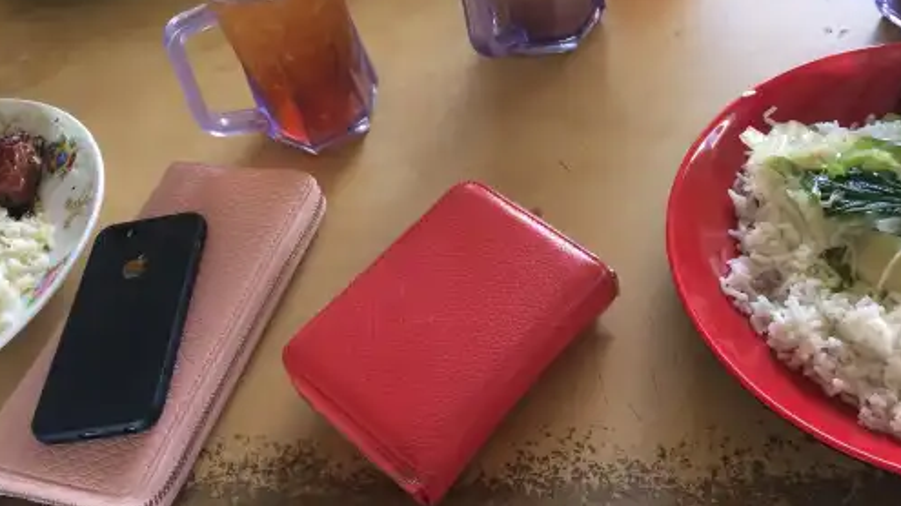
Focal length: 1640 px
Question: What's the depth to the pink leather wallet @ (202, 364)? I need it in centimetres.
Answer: 78.1 cm

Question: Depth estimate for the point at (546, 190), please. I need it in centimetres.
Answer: 85.3 cm

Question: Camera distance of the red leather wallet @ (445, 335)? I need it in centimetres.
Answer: 76.0 cm

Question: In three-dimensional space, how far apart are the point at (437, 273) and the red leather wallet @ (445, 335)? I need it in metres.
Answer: 0.035 m

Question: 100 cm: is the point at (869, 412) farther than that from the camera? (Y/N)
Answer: N

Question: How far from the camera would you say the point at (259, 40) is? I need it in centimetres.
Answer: 86.8 cm

